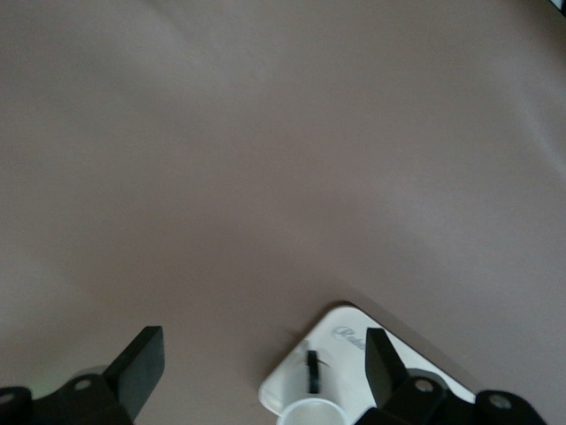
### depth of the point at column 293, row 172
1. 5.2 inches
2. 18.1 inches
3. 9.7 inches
2

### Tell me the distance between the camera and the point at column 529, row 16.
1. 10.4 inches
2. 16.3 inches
2

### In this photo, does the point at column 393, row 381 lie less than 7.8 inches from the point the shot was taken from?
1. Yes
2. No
1

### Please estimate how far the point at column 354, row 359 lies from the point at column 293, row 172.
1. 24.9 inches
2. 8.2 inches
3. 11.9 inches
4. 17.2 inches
3

